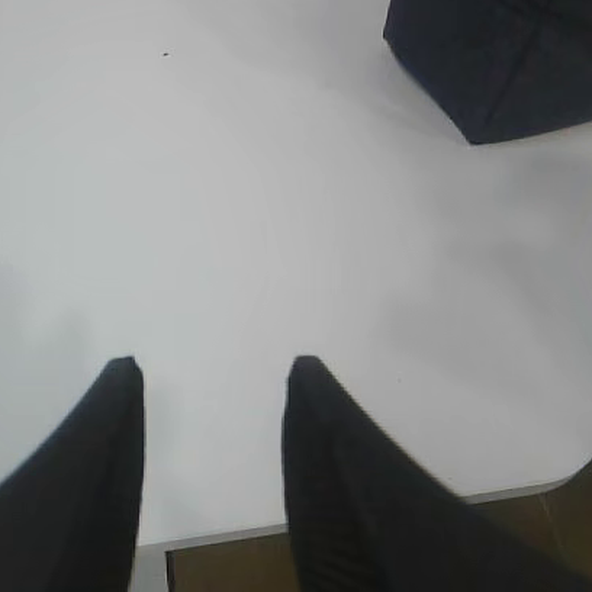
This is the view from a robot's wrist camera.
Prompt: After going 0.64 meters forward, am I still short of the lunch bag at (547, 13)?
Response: no

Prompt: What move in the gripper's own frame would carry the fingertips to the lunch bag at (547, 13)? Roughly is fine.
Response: Move 0.18 meters right, 0.04 meters up and 0.29 meters forward.

